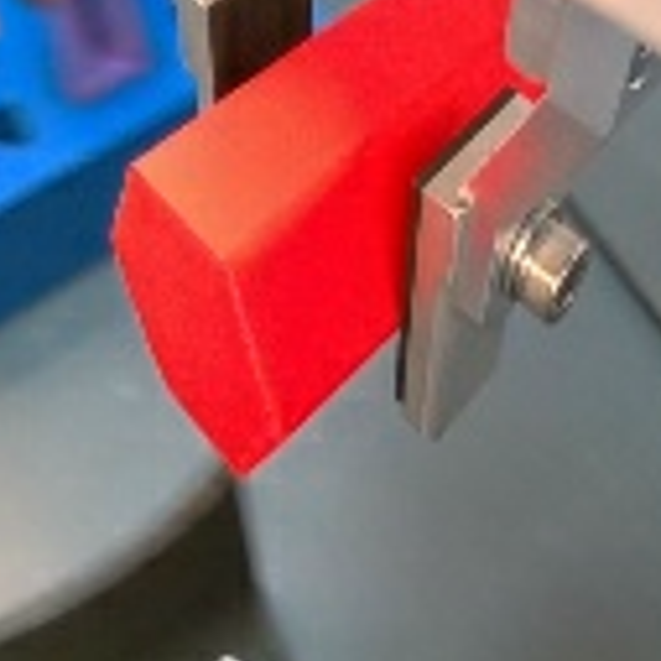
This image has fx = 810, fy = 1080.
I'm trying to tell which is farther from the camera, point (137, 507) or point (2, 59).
Point (2, 59)
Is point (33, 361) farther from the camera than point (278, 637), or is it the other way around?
Point (33, 361)
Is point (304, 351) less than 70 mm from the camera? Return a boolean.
False
